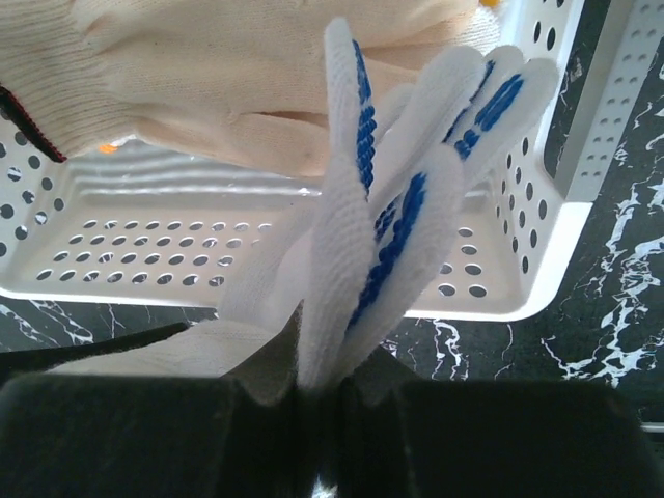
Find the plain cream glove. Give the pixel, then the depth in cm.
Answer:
[206,72], 18.2 cm

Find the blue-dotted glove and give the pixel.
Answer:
[384, 228]

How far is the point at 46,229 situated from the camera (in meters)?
0.25

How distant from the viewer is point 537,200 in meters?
0.17

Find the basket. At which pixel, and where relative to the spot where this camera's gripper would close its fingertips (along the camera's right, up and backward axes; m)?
[519,270], offset (0.089, 0.012, -0.040)

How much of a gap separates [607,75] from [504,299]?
0.339 ft

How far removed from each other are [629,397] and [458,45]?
34.4cm

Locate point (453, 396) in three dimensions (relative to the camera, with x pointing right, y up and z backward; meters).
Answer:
(0.009, -0.011, -0.032)

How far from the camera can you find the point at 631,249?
257mm

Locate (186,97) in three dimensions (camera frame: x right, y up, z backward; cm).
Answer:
(-6.8, 7.2, -18.7)

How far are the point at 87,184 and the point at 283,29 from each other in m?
0.18

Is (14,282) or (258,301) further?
(14,282)

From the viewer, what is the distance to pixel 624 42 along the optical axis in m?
0.12

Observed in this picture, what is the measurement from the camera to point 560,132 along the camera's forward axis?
0.16 m

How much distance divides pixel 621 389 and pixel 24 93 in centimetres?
45.8

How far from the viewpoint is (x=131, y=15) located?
0.16m

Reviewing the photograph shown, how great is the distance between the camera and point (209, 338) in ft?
0.46

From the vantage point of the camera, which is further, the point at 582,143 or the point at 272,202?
the point at 272,202

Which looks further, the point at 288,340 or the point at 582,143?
the point at 582,143

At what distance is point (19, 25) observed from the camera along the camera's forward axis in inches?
6.48
